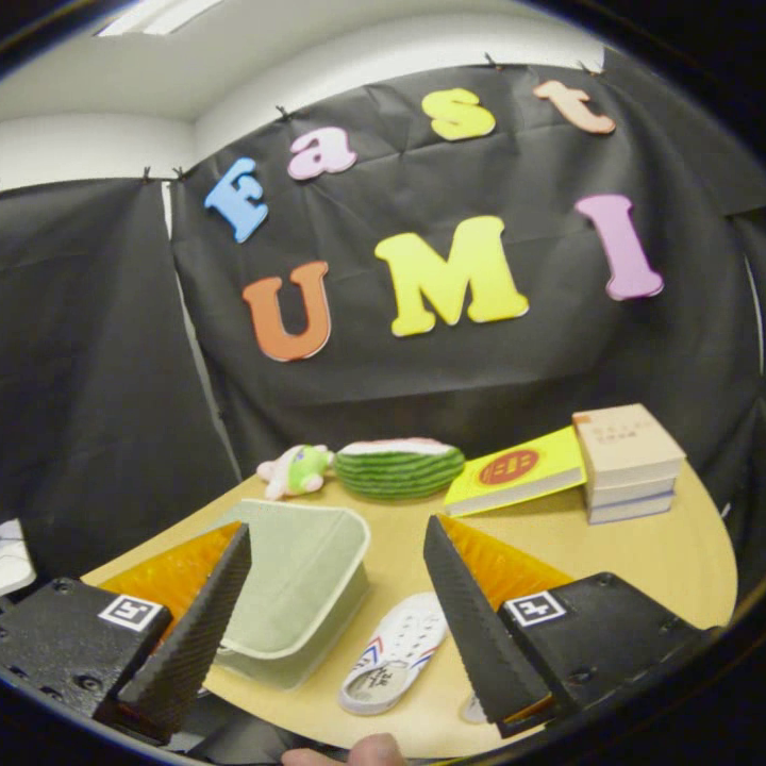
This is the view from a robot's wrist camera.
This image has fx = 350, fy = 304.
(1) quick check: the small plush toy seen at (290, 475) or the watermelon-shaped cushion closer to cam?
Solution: the watermelon-shaped cushion
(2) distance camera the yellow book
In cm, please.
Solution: It's roughly 53.4cm from the lens.
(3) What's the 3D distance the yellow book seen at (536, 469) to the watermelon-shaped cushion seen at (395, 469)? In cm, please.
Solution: About 28.0cm, straight-line.
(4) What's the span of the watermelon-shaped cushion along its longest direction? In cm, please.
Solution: My estimate is 28.0cm.
